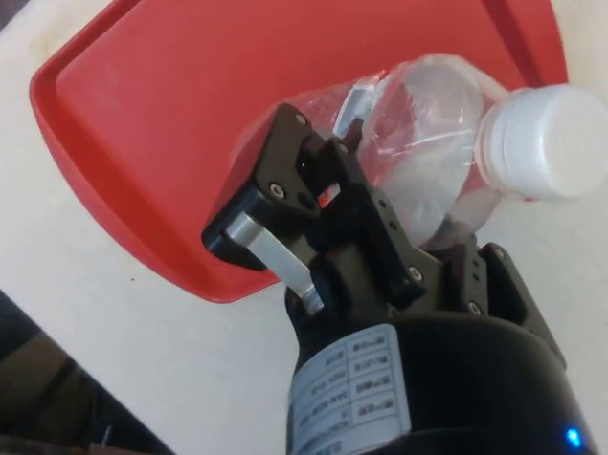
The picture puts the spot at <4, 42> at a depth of 18.8 inches.
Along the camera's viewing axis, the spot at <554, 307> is 19.4 inches out.
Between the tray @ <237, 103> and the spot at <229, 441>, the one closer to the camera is the tray @ <237, 103>.
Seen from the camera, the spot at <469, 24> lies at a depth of 15.3 inches.
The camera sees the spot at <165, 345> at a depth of 24.7 inches.
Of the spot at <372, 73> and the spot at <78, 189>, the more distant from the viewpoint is the spot at <78, 189>.
